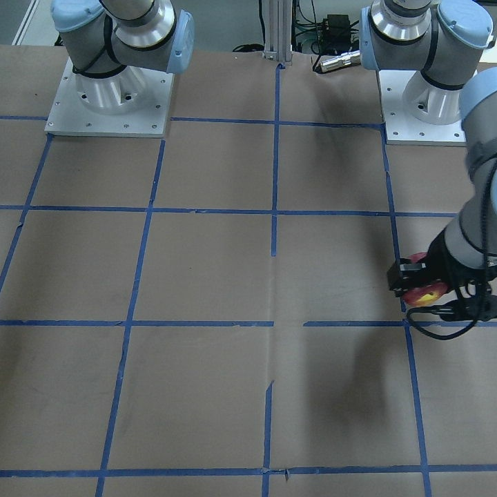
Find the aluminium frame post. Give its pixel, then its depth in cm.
(277, 13), 108.6 cm
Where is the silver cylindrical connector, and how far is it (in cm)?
(345, 59), 117.9 cm
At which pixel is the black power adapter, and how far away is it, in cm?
(335, 27), 223.3 cm
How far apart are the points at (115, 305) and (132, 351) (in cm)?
9.7
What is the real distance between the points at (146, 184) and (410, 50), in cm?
59.8
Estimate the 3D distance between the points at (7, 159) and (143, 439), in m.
0.66
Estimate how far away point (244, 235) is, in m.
0.94
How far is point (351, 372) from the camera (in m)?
0.82
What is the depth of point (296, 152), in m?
1.05
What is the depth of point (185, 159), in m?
1.03
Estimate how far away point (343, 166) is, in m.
1.04
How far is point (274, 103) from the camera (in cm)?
111.3
